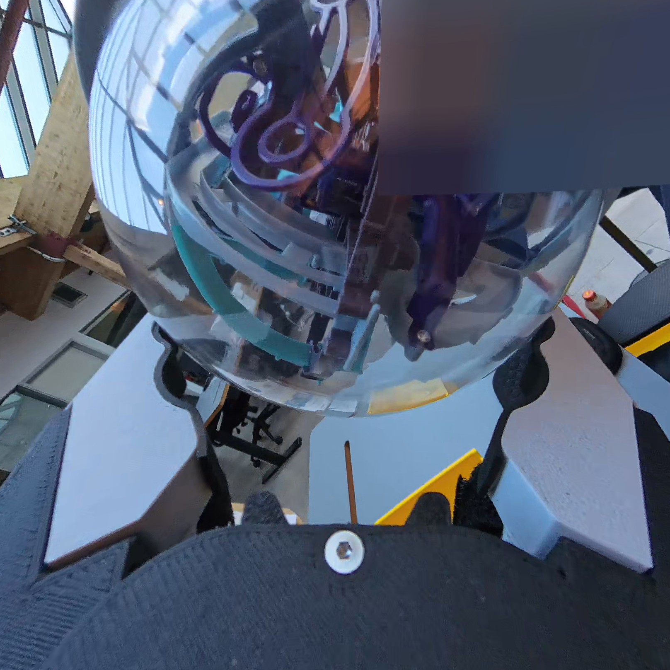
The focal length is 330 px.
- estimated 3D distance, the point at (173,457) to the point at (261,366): 0.028 m
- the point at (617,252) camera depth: 1.278 m
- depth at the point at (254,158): 0.066 m
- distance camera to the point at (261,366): 0.090 m
